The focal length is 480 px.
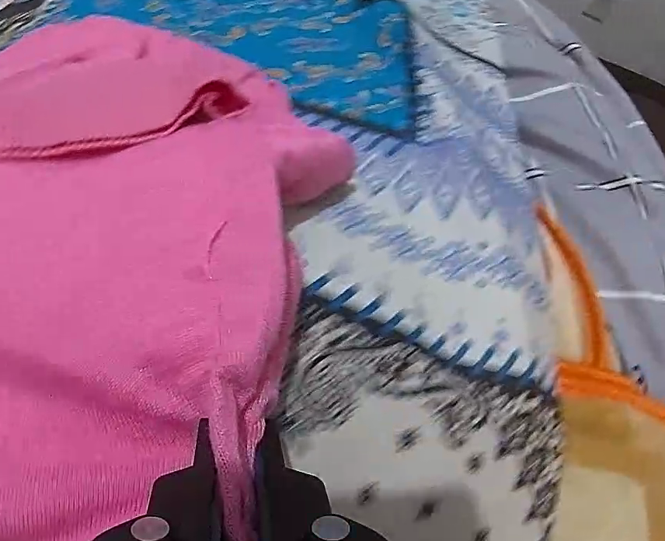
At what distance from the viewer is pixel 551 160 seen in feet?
0.964

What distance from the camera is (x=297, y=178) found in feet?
0.573

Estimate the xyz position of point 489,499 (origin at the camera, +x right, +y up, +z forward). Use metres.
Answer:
(0.058, -0.076, 0.146)

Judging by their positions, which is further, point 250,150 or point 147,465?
point 250,150

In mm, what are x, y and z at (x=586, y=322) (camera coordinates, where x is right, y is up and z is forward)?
(129, -22, 215)

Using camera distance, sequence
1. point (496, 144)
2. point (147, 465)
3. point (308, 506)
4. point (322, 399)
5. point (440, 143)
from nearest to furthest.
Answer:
point (308, 506), point (147, 465), point (322, 399), point (440, 143), point (496, 144)

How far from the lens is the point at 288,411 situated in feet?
0.452

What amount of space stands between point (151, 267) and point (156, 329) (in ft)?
0.069

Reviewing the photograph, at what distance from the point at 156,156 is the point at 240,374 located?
0.088 m

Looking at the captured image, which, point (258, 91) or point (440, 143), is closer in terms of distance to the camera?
point (258, 91)

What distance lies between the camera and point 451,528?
0.138 metres

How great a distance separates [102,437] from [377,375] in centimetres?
8.7

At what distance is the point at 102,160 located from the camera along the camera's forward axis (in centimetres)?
15.3

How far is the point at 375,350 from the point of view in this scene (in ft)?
0.516

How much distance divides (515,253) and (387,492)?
118mm

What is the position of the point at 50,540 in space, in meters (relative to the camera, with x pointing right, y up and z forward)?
(-0.070, -0.070, 0.093)

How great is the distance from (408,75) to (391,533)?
8.73 inches

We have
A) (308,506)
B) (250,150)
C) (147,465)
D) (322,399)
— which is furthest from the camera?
(250,150)

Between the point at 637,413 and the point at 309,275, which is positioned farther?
the point at 637,413

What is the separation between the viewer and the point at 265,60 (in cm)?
24.0

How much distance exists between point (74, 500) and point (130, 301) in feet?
0.185

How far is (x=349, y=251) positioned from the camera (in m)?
0.177

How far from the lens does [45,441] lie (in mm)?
103
